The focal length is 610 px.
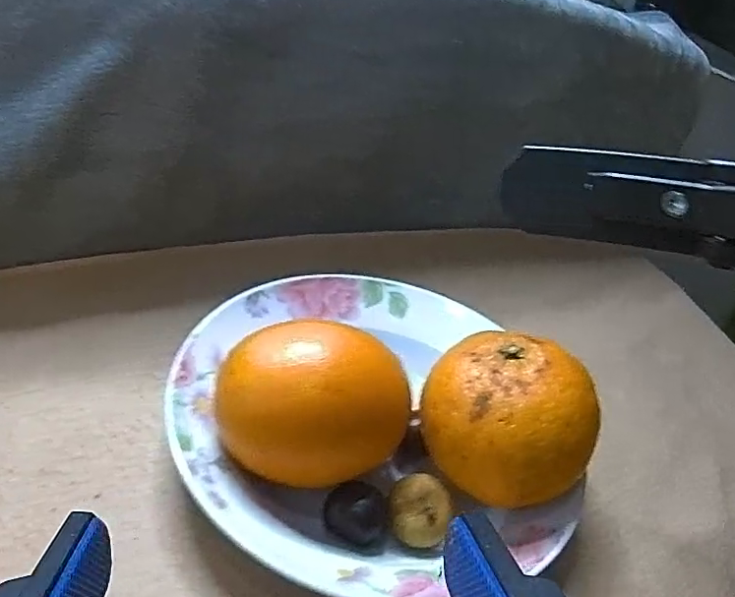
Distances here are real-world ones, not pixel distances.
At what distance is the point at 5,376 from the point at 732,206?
0.914 ft

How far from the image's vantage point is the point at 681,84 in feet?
1.369

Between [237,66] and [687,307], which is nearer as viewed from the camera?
[237,66]

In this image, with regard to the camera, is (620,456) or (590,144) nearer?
(620,456)

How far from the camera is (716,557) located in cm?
24.8

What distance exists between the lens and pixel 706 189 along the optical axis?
0.099 metres

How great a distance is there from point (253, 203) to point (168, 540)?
0.616 ft

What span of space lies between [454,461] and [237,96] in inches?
7.68

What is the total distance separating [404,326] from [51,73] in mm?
210

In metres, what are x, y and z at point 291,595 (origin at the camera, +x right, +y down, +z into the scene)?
(-0.025, 0.105, 0.196)

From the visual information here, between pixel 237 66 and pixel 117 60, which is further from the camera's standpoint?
pixel 237 66

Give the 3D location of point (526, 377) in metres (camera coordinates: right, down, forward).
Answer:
(0.058, 0.027, 0.213)

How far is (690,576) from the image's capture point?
235 mm

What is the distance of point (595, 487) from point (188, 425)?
193mm

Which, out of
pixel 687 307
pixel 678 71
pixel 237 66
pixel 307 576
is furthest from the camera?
pixel 687 307

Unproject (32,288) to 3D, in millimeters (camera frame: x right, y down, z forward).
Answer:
(-173, -8, 281)

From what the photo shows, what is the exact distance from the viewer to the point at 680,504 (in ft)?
0.892

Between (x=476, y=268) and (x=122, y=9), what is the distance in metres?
0.261

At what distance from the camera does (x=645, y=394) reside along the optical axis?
1.112ft

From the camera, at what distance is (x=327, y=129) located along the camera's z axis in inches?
12.58

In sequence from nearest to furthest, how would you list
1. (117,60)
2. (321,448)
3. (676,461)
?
(321,448) → (117,60) → (676,461)

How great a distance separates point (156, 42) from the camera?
24.4 centimetres

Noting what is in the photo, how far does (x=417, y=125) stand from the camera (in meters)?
0.348
